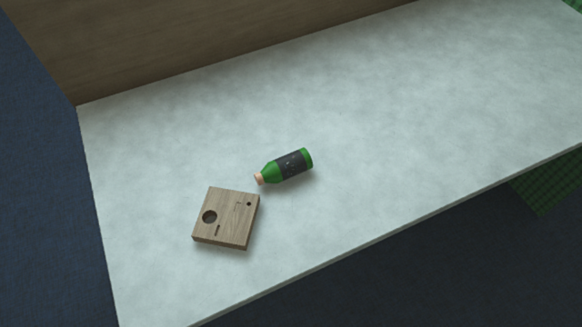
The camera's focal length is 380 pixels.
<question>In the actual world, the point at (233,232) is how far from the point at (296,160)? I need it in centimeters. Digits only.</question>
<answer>21.1</answer>
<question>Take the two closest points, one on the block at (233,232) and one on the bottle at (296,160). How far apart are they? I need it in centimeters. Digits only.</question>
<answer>2.4</answer>
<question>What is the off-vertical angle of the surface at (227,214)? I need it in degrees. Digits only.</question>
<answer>90</answer>
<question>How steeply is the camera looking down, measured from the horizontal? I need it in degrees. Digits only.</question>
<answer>56</answer>
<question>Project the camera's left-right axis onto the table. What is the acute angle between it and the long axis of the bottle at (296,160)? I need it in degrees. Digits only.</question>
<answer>27</answer>
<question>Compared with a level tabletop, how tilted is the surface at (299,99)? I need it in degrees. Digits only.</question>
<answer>0</answer>
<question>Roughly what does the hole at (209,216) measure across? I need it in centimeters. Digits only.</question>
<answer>3.3</answer>
